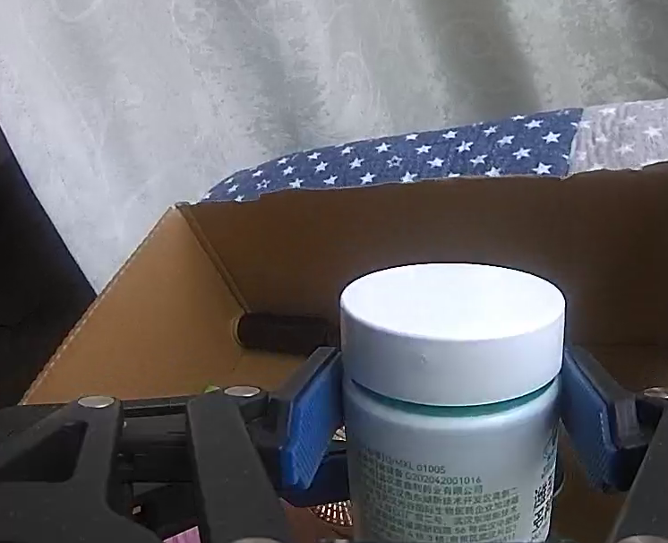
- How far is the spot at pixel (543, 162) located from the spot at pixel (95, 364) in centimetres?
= 32.9
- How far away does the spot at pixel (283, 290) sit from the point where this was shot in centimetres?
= 41.5
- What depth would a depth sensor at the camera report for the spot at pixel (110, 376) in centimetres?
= 35.9
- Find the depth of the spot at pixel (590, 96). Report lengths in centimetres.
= 101.0
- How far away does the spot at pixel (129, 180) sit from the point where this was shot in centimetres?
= 56.1
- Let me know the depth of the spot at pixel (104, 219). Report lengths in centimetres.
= 53.7
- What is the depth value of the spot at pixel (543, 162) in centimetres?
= 45.8
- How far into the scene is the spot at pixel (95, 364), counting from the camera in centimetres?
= 35.1
